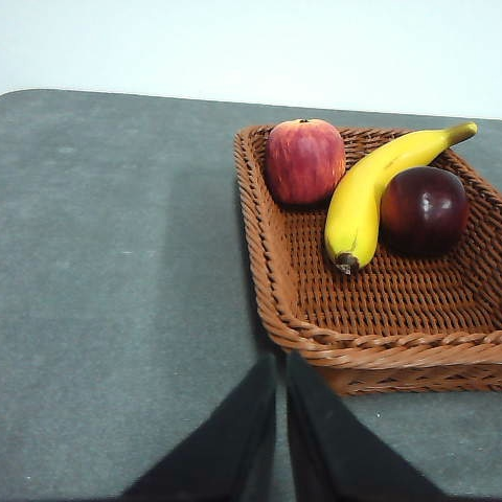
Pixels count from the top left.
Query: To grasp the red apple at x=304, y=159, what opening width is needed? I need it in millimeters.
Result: That'd be about 65 millimeters.
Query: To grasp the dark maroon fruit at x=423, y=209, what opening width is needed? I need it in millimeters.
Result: That'd be about 62 millimeters.
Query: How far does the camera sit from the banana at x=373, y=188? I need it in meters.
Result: 0.367 meters or so.
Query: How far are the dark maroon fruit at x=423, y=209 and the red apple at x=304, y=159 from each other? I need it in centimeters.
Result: approx 10.0 centimeters
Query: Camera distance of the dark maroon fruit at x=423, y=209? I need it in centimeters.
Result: 33.4 centimeters, roughly.
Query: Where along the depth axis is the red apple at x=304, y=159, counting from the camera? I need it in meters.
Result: Approximately 0.375 meters.
